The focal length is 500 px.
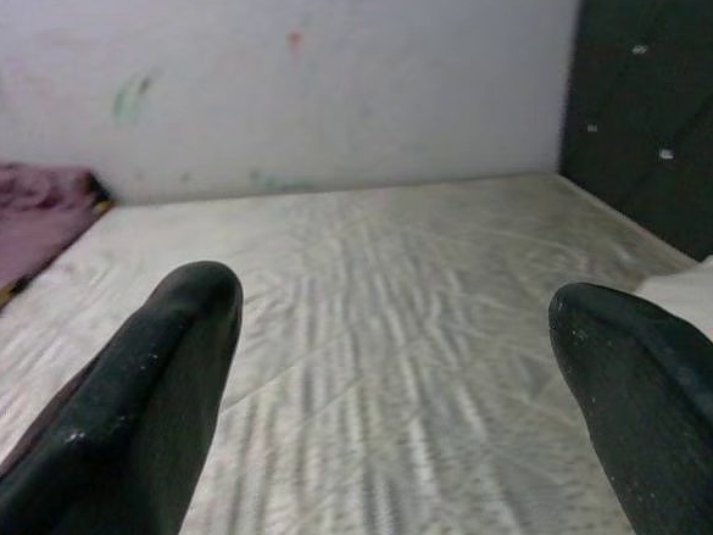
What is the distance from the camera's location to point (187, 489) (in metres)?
0.08

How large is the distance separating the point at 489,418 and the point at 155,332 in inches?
23.41

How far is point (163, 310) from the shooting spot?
3.12 inches

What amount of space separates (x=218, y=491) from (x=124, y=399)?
21.22 inches

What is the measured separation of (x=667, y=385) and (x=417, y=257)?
0.93m

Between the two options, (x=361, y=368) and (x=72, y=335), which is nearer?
(x=361, y=368)

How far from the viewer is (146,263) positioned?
1.04 metres

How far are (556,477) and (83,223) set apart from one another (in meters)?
1.17

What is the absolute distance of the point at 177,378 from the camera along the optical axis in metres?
0.07

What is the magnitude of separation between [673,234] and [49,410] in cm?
110.7

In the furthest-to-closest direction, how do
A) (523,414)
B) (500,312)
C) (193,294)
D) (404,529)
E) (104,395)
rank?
(500,312) > (523,414) > (404,529) > (193,294) > (104,395)

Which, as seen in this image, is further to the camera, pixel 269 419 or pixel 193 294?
pixel 269 419

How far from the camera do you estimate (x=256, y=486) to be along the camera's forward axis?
54.0 centimetres

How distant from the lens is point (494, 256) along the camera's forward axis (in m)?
0.98

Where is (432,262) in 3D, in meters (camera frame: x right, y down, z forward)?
(0.145, -0.009, 0.967)

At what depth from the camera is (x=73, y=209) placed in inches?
49.23

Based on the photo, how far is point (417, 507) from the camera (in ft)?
1.66

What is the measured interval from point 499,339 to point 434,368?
0.12 metres

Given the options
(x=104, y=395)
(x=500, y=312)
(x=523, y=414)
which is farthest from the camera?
(x=500, y=312)

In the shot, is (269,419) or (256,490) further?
(269,419)

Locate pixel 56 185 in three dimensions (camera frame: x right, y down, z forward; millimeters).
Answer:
(-751, -204, 1254)

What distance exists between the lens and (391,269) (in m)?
0.95

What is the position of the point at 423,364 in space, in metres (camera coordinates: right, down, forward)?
(0.094, 0.138, 0.702)
